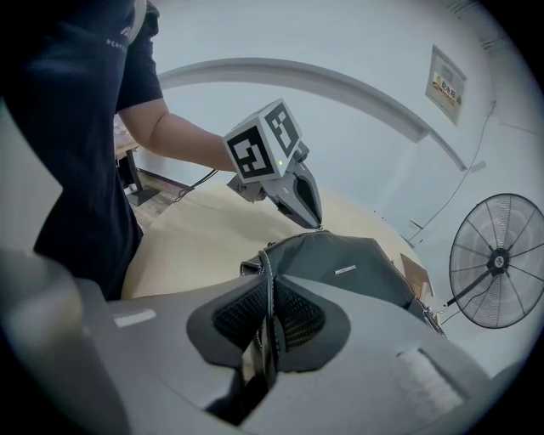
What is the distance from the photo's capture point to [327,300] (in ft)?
0.20

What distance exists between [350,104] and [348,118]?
0.10 meters

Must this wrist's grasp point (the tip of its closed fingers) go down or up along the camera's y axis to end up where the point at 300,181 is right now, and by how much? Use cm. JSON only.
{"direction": "up", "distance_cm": 10.7}

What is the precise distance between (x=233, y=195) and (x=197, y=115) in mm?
1140

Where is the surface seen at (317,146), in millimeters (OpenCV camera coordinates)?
(352, -525, 917)

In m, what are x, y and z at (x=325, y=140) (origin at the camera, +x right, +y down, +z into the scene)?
(0.412, -0.561, 0.876)

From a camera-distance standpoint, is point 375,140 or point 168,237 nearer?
point 168,237

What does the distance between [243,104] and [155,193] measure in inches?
52.49

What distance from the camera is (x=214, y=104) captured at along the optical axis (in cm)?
85.5

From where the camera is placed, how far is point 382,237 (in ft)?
1.42

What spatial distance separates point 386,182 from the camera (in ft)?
2.93

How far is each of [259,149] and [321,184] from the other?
1074 mm

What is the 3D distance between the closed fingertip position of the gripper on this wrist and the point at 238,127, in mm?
145

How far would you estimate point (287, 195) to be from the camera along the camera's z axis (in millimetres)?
185

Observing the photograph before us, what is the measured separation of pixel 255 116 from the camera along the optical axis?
103mm

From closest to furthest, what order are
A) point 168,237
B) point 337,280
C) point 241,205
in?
1. point 337,280
2. point 168,237
3. point 241,205

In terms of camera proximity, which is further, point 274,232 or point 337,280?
point 274,232

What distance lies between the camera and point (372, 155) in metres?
0.83

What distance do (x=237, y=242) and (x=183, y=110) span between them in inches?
58.50

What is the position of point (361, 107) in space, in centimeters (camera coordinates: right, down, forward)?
(64.5, -76.7, 65.9)

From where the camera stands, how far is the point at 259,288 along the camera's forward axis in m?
0.09

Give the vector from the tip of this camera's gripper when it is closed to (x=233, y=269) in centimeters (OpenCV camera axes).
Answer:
(-7.0, 5.8, 12.6)

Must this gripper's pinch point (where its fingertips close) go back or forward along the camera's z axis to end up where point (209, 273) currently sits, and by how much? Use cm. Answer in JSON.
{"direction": "forward", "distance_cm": 10.7}

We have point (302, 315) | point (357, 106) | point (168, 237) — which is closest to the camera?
point (302, 315)

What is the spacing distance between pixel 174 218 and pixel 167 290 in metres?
0.19

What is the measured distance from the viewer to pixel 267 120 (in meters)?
0.11

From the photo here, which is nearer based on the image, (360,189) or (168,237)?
(168,237)
